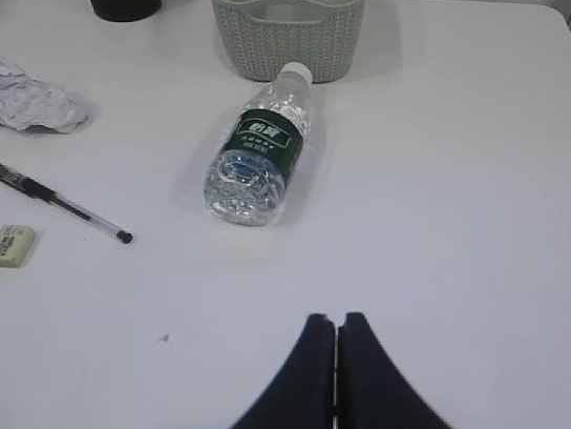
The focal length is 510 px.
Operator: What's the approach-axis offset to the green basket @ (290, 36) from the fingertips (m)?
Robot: 0.428
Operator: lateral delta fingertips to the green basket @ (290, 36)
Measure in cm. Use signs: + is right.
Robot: -3.3
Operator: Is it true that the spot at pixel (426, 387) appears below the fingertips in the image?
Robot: Yes.
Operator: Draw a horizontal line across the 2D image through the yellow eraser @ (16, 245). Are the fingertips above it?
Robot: No.
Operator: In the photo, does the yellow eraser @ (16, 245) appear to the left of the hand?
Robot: Yes.
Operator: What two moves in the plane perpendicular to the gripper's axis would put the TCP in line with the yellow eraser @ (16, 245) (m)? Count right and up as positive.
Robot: -0.234, -0.105
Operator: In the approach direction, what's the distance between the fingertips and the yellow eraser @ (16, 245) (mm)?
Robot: 255
